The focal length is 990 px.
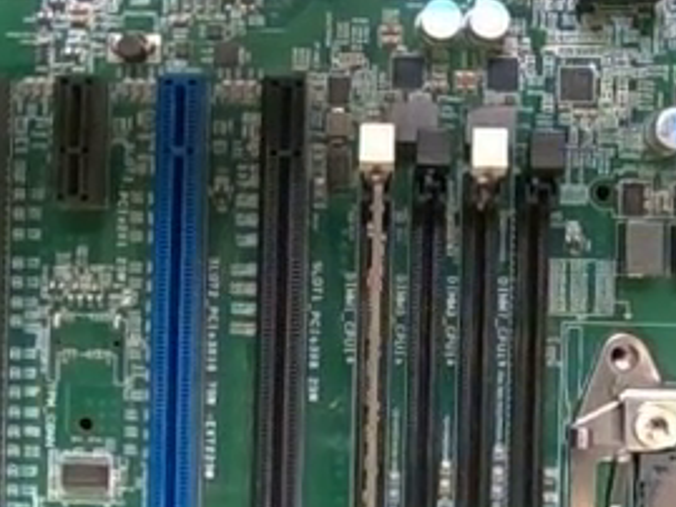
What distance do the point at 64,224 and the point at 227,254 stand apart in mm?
34

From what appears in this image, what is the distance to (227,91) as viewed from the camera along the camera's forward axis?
0.655 feet

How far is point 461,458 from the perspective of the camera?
19.7cm

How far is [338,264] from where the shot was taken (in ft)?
0.653

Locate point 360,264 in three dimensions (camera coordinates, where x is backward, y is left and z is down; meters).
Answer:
(-0.199, -0.004, 0.002)

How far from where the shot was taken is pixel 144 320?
0.200 metres

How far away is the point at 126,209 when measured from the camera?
20.0 cm

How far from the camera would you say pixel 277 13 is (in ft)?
0.654

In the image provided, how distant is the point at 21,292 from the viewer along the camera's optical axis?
7.92 inches

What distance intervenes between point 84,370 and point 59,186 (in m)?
0.038

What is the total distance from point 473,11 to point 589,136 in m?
0.034

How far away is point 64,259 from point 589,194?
0.107 meters

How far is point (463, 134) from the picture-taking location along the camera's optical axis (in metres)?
0.196

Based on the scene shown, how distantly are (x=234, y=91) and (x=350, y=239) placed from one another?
0.038 metres

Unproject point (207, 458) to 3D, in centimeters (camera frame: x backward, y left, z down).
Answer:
(-20.0, 2.6, 4.1)

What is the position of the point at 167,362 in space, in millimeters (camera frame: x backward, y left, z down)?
(-192, 33, 21)

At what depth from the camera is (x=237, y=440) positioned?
200 millimetres

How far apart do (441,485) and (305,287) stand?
1.88 inches
